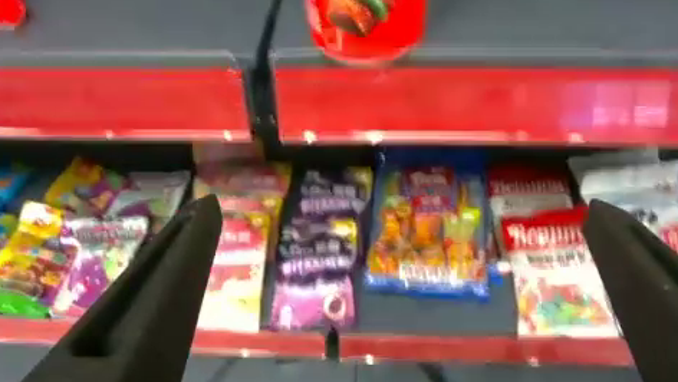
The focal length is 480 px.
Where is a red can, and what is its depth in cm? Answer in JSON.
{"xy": [365, 2], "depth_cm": 22.1}
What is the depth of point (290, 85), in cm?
26.0
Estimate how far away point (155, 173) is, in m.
0.745
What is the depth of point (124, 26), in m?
0.283
